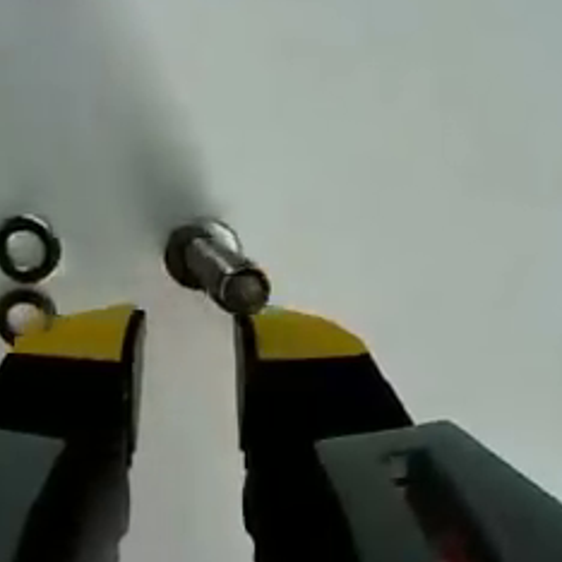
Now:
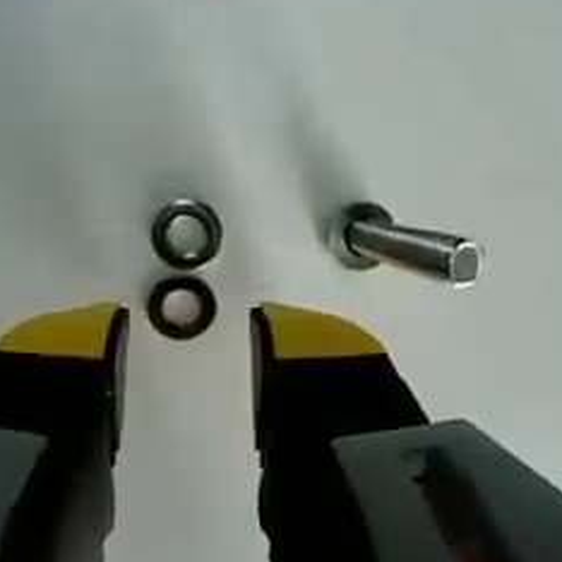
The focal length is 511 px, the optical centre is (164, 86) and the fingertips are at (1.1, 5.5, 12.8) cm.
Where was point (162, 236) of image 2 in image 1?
[3, 251]
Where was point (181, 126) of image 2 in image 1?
[22, 142]
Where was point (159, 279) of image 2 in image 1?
[3, 292]
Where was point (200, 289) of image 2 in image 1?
[42, 302]
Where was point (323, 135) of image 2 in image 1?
[168, 149]
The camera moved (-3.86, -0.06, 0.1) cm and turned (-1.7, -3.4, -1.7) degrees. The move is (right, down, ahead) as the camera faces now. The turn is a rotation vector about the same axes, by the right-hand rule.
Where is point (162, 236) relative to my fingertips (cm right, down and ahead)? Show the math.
In image 1: (3, 251)
Lens distortion: too large to triangulate
Depth by eye ~ 13.9 cm
Right of the camera = (x - centre x) * depth / focal length = (162 - 164) * 13.9 / 511 = -0.1 cm
Down from the camera = (y - centre y) * depth / focal length = (236 - 86) * 13.9 / 511 = 4.1 cm
Offset = (right, down, depth) - fingertips = (-0.1, 4.1, 13.9) - (1.1, 5.5, 12.8) = (-1.2, -1.4, 1.1) cm
If I closed now, would that point be between the fingertips? maybe
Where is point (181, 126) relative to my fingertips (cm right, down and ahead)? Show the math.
In image 1: (22, 142)
Lens distortion: small
Without the rotation = (22, 142) rotated by (1.7, 3.4, 1.7) degrees = (53, 122)
Shift in x = 53 - 181 = -128 px
Pixels from centre = 53 - 164 = -111 px
Depth = (focal length * move right - pixels from centre * move ahead) / shift = (511 * (-3.86) - (-111) * 0.1) / (-128) = (-1972.46 - (-11.1)) / (-128) = -1961.36 / (-128) = 15.3 cm
Right of the camera = (x - centre x) * depth / focal length = (181 - 164) * 15.3 / 511 = 0.5 cm
Down from the camera = (y - centre y) * depth / focal length = (126 - 86) * 15.3 / 511 = 1.2 cm
Offset = (right, down, depth) - fingertips = (0.5, 1.2, 15.3) - (1.1, 5.5, 12.8) = (-0.6, -4.3, 2.5) cm
If I closed now, would that point be between the fingertips? no
